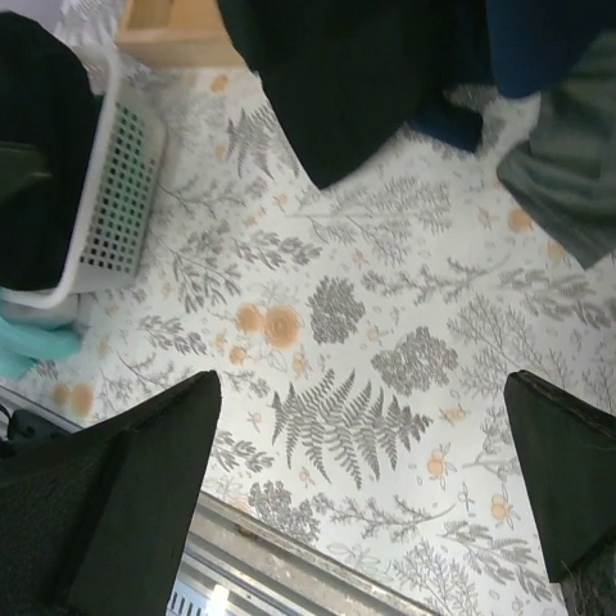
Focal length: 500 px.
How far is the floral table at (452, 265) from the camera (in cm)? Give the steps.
Actual span ≈ 41.4 cm
Edge pixels: (309, 543), (531, 115)
Apparent span = √((531 − 309)² + (543 − 115)²) = 482 px
Depth = focal length × actual span ÷ apparent span = 500 × 41.4 ÷ 482 = 42.9 cm
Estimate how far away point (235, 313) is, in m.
0.512
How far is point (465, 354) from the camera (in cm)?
40.8
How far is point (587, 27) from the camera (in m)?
0.213
